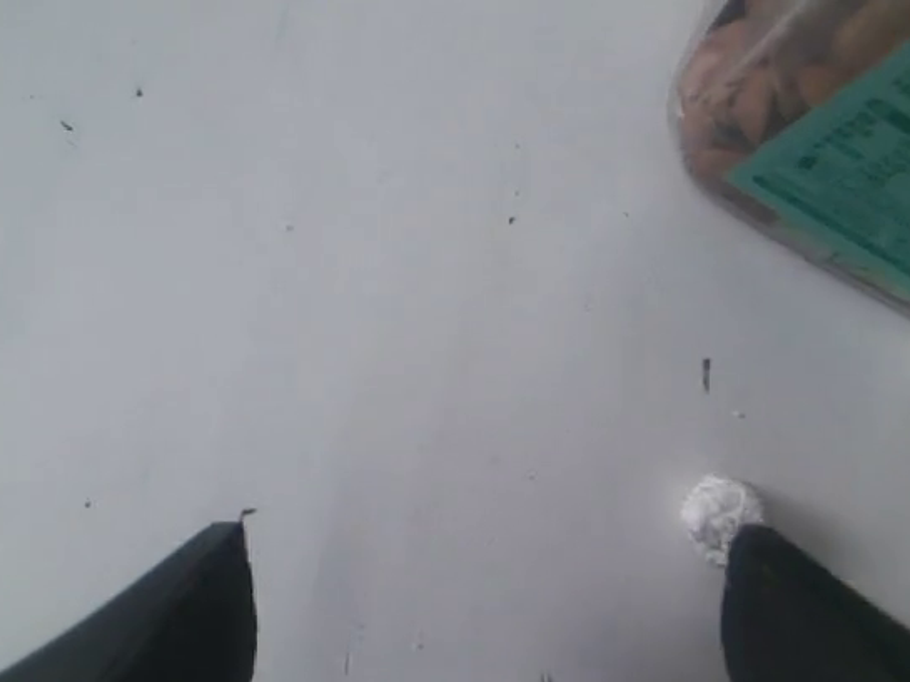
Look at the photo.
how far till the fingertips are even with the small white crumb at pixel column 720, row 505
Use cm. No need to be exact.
5 cm more.
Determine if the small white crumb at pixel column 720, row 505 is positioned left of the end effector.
no
